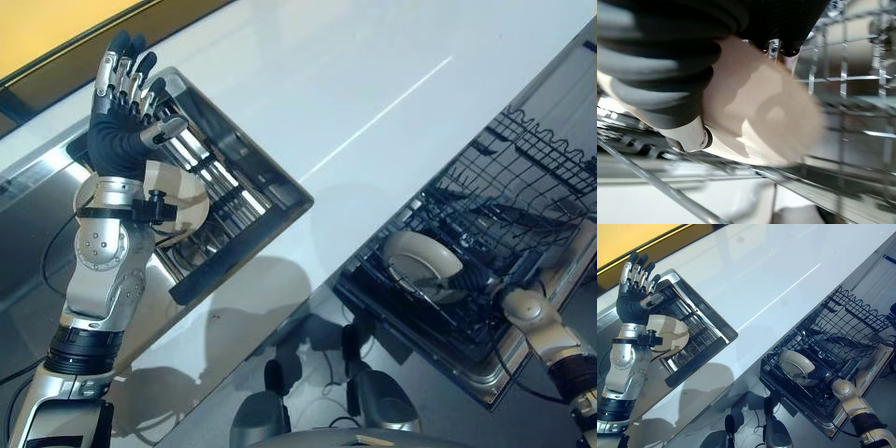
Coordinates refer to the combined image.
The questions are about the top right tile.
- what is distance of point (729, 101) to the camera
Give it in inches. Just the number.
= 3.5
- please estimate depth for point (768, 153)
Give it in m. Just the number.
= 0.123
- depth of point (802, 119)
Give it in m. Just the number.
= 0.108
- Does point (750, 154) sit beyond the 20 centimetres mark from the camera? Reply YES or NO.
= NO
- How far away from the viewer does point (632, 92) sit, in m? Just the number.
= 0.058
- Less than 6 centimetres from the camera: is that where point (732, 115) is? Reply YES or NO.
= NO
